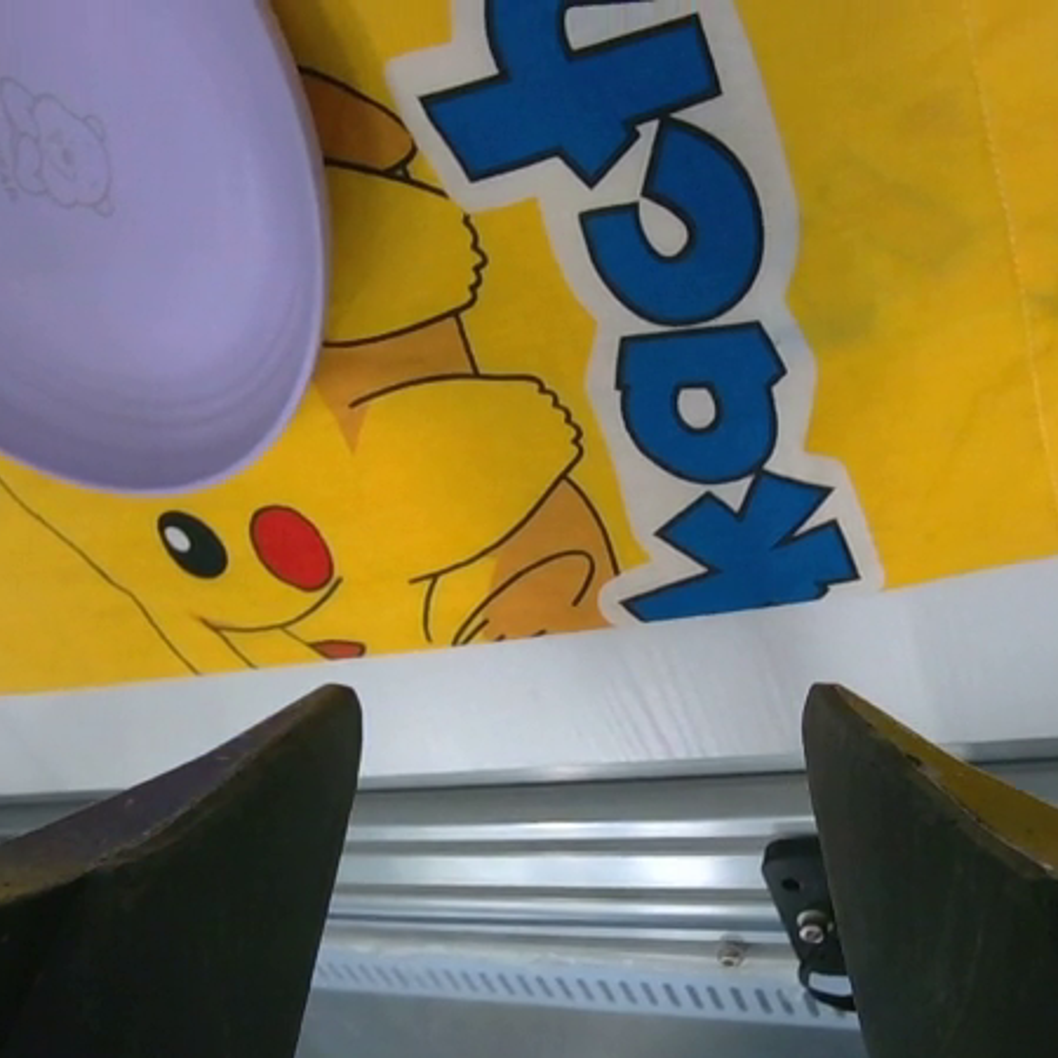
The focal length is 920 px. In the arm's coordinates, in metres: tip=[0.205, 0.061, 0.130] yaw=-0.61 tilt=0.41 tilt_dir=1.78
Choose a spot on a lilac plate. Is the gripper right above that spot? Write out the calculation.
Lilac plate: pixel (88, 182)
Where the gripper would land: (718, 410)
Offset right in the picture ~ -0.182 m
Offset up in the picture ~ 0.045 m
Picture right, in the arm's axes = (cos(yaw), sin(yaw)) = (cos(-0.61), sin(-0.61)) = (0.820, -0.573)
Picture up, in the arm's axes = (-sin(yaw), cos(yaw)) = (0.573, 0.820)
Move = offset right * picture right + offset up * picture up = -0.182 * (0.820, -0.573) + 0.045 * (0.573, 0.820) = (-0.123, 0.141) m
New position = tip + move = (0.205, 0.061) + (-0.123, 0.141) = (0.082, 0.202) m
Length of the move = sqrt((-0.123)**2 + 0.141**2) = 0.187 m
Lined up (within 0.02 m)? 0.187 >= 0.02, so no
